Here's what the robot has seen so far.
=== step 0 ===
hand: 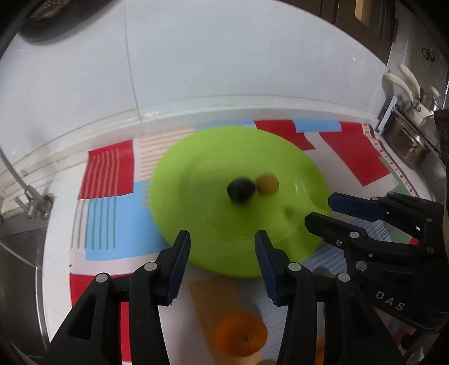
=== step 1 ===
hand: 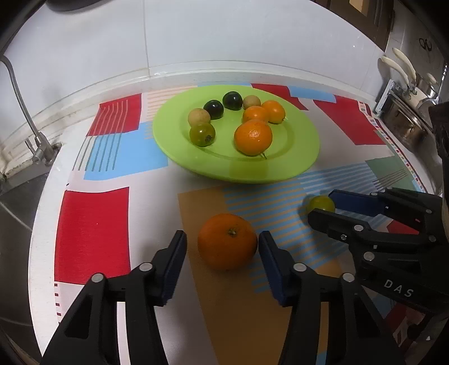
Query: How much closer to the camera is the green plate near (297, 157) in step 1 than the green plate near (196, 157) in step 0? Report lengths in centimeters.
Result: 4.9 centimeters
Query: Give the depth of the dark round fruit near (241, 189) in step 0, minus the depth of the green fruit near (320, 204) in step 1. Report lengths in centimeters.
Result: 4.9 centimeters
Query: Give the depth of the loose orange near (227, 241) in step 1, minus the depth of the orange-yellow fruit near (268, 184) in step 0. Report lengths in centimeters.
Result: -8.9 centimeters
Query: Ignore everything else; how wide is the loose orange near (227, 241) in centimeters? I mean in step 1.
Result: ~3.9 centimeters
